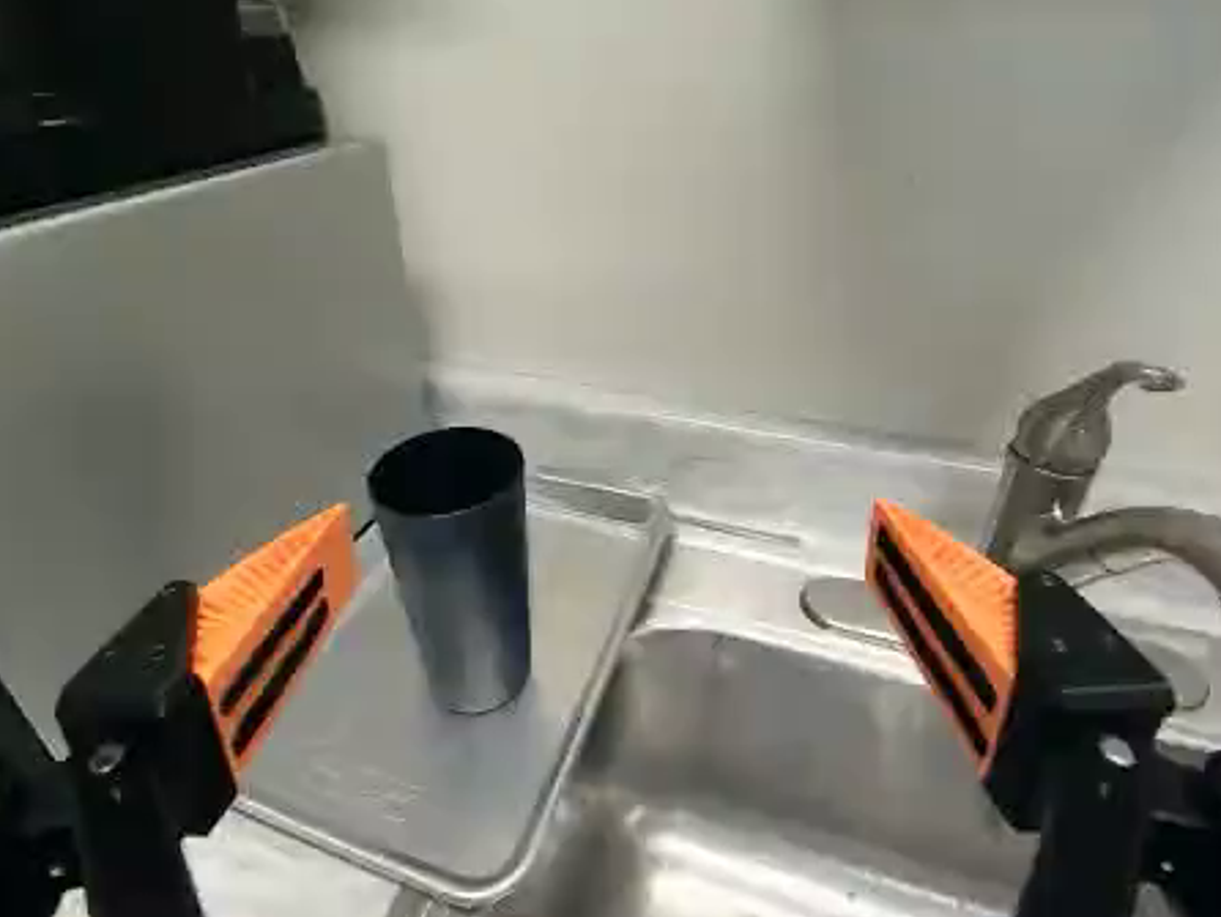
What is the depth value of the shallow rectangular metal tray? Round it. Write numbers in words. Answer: thirty-seven centimetres
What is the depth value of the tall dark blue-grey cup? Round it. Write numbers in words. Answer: thirty-five centimetres
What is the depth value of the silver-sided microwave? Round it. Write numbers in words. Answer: thirty-one centimetres
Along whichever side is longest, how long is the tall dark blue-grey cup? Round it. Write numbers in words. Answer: eighteen centimetres
